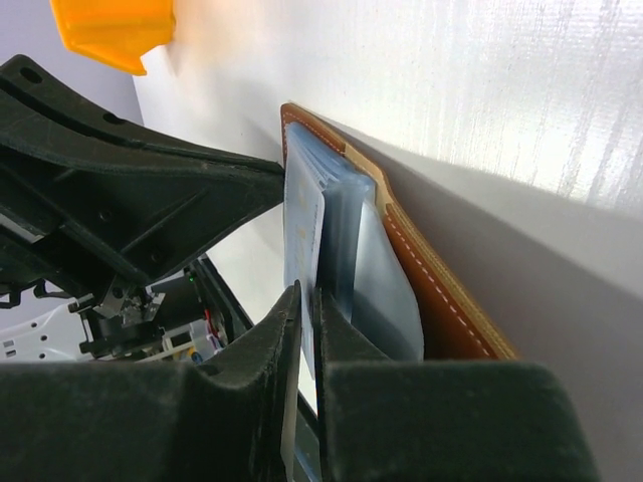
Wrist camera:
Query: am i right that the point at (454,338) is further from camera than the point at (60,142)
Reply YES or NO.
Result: NO.
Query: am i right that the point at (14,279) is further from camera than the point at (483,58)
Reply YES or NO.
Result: YES.
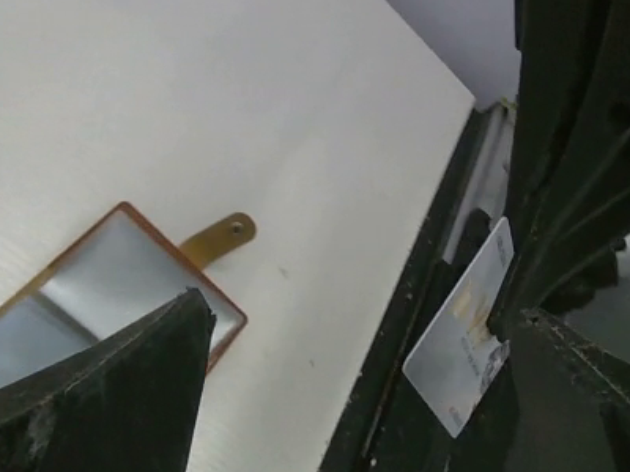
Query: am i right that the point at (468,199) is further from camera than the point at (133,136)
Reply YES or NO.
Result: YES.
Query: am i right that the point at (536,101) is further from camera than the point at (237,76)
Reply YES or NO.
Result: NO.
